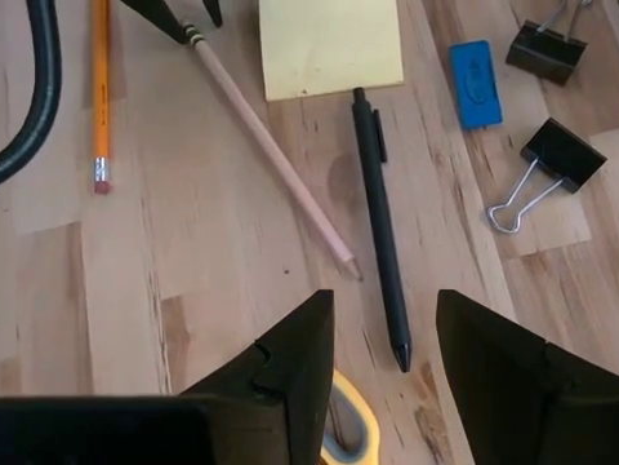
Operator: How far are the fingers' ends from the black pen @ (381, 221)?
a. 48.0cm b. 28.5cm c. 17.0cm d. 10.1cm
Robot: d
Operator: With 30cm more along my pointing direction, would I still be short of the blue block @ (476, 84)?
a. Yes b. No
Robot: b
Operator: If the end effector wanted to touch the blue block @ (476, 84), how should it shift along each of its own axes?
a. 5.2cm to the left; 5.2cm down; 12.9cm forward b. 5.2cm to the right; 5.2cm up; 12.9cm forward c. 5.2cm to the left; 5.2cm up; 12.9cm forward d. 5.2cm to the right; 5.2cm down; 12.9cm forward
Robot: b
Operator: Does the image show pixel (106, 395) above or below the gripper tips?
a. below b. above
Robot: a
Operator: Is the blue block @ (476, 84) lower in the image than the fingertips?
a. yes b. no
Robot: b
